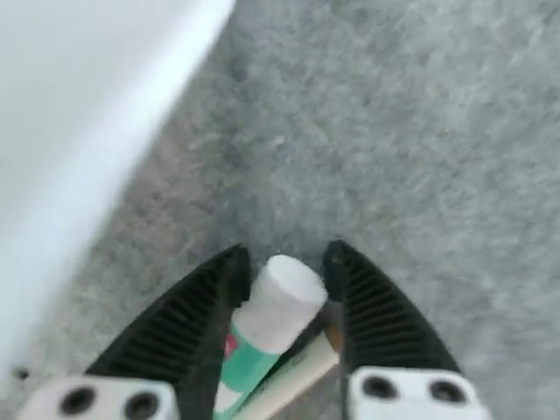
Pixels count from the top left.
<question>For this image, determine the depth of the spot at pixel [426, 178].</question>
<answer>11.2 centimeters</answer>
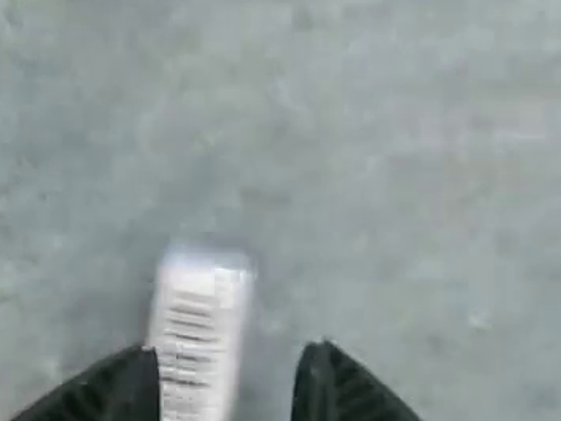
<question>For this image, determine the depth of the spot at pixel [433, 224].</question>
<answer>15.0 centimeters</answer>
